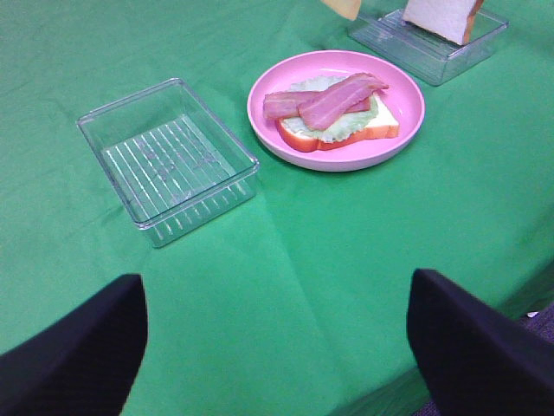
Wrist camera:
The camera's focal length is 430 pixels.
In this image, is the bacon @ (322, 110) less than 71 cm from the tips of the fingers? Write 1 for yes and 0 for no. 1
